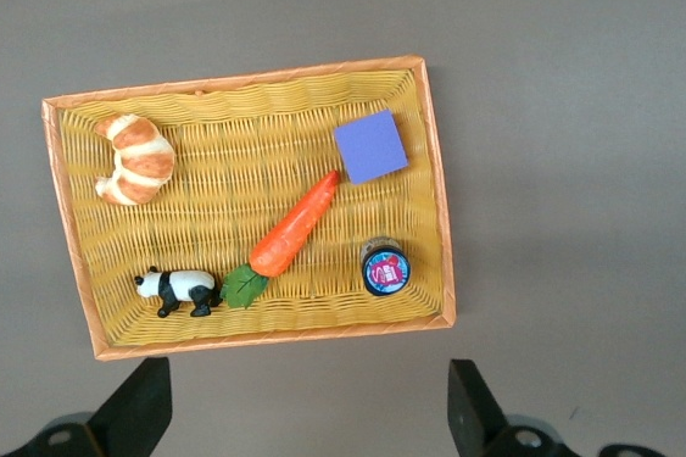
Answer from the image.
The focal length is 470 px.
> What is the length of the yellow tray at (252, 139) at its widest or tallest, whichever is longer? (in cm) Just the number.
39.6
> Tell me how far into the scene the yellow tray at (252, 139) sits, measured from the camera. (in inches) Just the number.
21.2
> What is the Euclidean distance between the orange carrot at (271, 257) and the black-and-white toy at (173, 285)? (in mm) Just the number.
117
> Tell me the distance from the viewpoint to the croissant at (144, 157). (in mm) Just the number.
494
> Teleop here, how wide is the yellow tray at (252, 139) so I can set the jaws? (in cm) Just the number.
27.6
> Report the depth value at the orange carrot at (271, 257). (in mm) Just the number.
515
